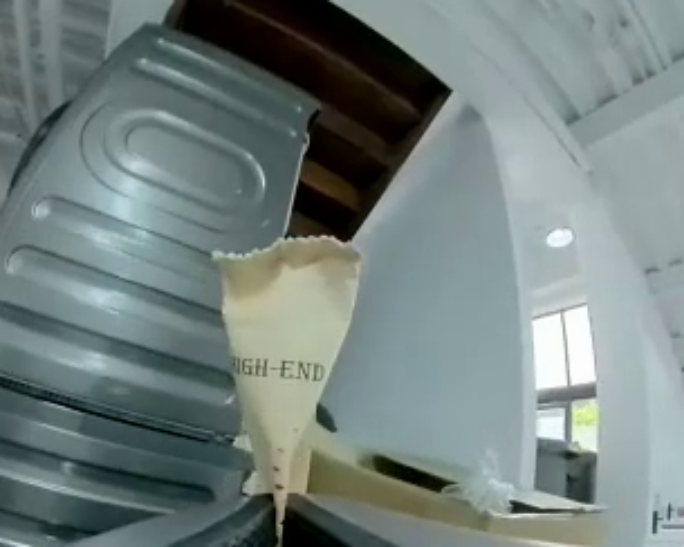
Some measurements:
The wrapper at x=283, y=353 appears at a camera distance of 103 millimeters.
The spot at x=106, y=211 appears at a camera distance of 454 millimeters.
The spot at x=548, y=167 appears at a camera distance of 1787 millimeters.
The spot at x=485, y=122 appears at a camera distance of 1585 millimeters.
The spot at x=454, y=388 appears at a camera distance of 1130 millimeters.
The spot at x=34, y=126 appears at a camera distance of 1512 millimeters.
